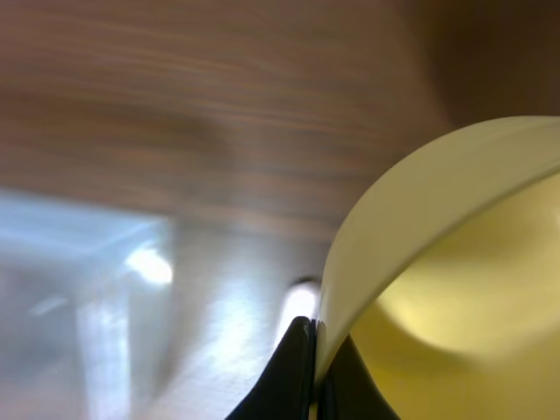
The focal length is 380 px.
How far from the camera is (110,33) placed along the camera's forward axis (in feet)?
0.827

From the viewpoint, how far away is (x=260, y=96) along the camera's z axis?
251 millimetres

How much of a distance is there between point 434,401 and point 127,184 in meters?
0.233

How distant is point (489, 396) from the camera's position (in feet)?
0.435

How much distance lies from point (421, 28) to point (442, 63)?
0.084ft

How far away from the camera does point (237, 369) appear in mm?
303

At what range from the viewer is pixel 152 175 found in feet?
0.892

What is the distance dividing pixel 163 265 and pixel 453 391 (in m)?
0.215

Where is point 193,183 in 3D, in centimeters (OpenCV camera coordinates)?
(-6.0, -1.8, 27.0)

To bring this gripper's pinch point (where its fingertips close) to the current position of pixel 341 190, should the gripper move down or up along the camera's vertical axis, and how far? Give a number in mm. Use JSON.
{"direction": "up", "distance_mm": 48}

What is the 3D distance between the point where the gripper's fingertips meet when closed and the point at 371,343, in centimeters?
5.1

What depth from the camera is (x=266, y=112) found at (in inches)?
9.97

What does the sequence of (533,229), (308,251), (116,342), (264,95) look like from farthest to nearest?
(116,342)
(308,251)
(264,95)
(533,229)

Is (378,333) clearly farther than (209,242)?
No

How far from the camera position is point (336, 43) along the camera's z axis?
0.238m

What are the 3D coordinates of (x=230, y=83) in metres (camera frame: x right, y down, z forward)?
(-0.032, -0.083, 0.251)

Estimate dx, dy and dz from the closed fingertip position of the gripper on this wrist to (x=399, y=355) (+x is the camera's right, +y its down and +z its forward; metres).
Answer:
(0.036, 0.020, 0.044)

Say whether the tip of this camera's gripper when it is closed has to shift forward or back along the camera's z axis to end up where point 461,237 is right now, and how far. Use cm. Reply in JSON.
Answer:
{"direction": "forward", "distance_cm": 3.9}

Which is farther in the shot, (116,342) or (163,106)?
(116,342)

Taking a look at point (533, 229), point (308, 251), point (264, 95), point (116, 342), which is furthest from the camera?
point (116, 342)

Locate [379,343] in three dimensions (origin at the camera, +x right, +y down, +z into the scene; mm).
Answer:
(37, 50, 137)

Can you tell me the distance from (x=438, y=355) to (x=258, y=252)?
0.522ft

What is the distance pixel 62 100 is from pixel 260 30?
0.465ft

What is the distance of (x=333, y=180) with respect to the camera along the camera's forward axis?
0.260 m

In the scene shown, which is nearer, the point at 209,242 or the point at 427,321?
the point at 427,321

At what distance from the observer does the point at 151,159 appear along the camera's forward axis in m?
0.269

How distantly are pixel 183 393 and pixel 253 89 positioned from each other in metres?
0.244
